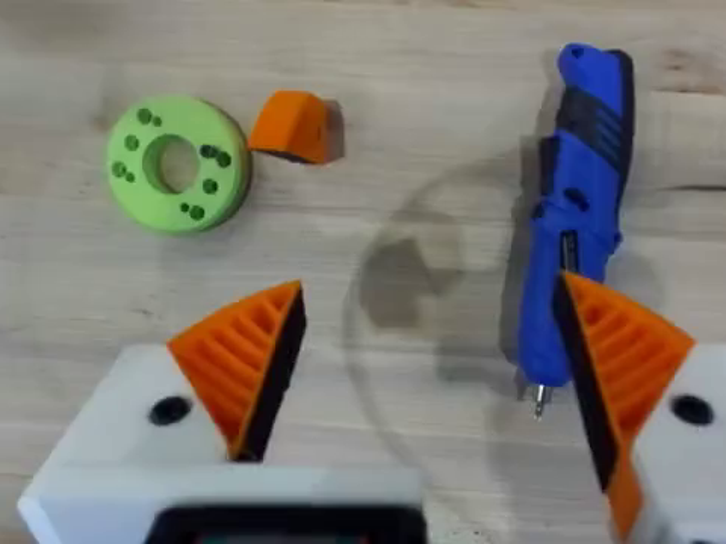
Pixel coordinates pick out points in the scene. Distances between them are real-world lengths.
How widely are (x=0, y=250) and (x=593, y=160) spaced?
0.400m

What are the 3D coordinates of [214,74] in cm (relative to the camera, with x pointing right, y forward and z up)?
(-9.7, 37.2, 13.0)

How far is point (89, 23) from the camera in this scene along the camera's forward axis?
0.381m

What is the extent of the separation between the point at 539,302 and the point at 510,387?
3.02 inches

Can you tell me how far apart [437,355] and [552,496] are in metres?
0.126

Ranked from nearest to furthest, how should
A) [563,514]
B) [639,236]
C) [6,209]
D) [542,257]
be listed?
[542,257] → [639,236] → [563,514] → [6,209]

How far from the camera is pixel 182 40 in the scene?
1.223ft

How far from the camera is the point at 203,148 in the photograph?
0.357m

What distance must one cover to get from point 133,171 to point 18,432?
215 mm

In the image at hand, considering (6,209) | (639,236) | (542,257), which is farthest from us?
(6,209)

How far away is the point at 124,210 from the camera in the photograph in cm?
39.2

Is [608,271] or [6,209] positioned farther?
[6,209]

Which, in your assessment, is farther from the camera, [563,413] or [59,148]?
[59,148]

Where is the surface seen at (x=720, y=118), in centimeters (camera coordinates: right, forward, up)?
(22.4, 32.6, 9.6)

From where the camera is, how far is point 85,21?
1.252 ft

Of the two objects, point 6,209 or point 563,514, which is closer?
point 563,514

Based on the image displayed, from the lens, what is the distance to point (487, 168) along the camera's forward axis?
1.153 ft

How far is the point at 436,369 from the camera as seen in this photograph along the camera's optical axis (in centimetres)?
37.2

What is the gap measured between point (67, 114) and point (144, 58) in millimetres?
66

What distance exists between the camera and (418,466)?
1.255ft

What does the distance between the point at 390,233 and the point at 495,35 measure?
0.142 meters

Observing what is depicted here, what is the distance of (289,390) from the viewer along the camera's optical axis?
0.389 m

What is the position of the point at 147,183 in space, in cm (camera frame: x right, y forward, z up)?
(-13.6, 36.6, 5.7)
